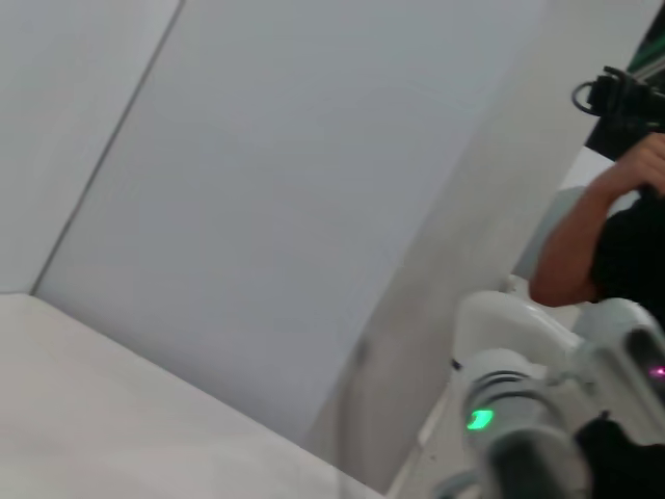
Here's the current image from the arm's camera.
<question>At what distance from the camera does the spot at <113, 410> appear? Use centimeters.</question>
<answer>61.1 centimeters</answer>
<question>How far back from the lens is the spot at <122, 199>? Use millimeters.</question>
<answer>776 millimeters</answer>
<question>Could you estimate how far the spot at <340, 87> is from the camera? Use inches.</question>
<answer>30.5 inches</answer>
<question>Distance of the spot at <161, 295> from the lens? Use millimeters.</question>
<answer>788 millimeters</answer>
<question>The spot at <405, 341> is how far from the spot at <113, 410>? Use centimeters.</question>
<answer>116.7 centimeters</answer>
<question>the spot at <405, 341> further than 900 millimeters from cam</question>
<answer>Yes</answer>
